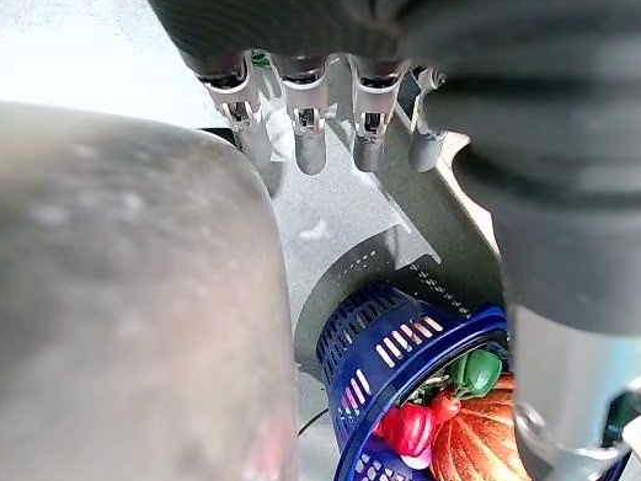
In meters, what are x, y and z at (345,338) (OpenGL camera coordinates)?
(0.038, -0.150, -0.575)

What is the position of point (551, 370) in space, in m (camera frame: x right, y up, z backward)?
(0.042, -0.024, -0.067)

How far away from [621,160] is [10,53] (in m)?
0.721

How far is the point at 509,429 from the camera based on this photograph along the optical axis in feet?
1.797

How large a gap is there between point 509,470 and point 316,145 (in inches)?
23.24

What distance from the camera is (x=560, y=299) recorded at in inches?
2.26

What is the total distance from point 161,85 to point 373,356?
0.499 metres

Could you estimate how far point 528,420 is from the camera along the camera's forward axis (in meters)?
0.074

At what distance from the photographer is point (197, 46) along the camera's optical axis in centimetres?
8.1

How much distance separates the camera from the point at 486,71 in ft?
0.155

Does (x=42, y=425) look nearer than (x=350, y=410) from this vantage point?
Yes

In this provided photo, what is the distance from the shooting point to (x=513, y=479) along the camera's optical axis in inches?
21.05

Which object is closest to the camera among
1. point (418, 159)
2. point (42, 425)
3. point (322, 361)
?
point (42, 425)

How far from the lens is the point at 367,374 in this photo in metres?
0.471

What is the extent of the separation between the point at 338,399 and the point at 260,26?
518 millimetres

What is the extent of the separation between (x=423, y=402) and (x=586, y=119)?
62.7cm

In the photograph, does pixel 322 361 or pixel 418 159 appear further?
pixel 322 361

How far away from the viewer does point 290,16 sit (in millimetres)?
64

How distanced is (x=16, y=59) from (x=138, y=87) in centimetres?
15.2

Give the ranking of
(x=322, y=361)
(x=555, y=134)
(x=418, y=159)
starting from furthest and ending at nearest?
1. (x=322, y=361)
2. (x=418, y=159)
3. (x=555, y=134)

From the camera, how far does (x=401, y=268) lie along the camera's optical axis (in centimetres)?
66.7

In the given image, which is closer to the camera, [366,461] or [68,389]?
[68,389]

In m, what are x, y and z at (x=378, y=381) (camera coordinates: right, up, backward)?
(0.067, -0.164, -0.434)
